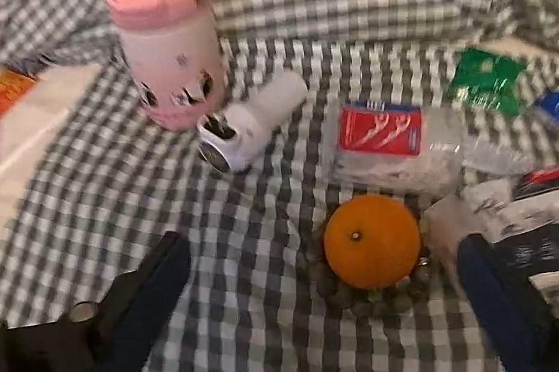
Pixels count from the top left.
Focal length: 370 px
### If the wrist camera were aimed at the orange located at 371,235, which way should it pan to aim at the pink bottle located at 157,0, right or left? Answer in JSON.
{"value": "left"}

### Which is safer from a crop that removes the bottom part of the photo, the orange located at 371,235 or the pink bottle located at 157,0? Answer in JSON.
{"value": "the pink bottle"}

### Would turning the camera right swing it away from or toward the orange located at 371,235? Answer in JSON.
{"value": "toward"}

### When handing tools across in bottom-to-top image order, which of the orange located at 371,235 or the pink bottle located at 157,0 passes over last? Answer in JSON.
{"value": "the pink bottle"}

